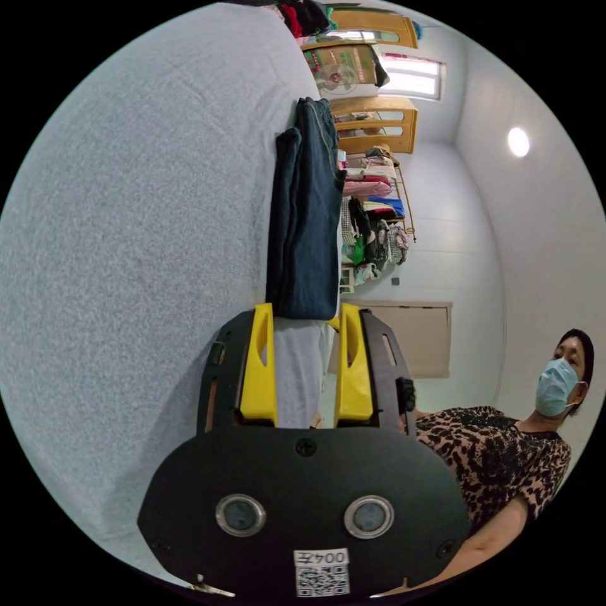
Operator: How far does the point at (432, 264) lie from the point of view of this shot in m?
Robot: 2.11 metres
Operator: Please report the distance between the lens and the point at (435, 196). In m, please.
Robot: 2.11 metres
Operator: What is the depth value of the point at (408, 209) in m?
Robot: 2.19 metres
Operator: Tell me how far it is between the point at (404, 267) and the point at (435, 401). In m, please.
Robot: 1.97 metres
